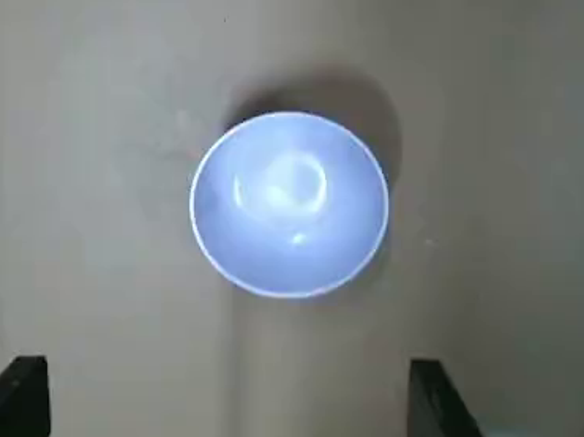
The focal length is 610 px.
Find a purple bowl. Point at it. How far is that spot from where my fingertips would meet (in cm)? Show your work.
Where the fingertips would meet: pixel (232, 368), depth ≈ 15.6 cm
Purple bowl: pixel (291, 204), depth ≈ 46.7 cm
Forward = object depth − fingertip depth = 46.7 − 15.6 = 31.1 cm
Right of the fingertips ≈ 2.8 cm
Down from the fingertips ≈ -2.4 cm
Straight-line distance = √(forward² + right² + down²) = √(31.1² + 2.8² + (-2.4)²) = 31.3 cm
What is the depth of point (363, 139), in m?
0.460
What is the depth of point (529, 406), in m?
0.524
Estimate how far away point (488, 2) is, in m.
0.428
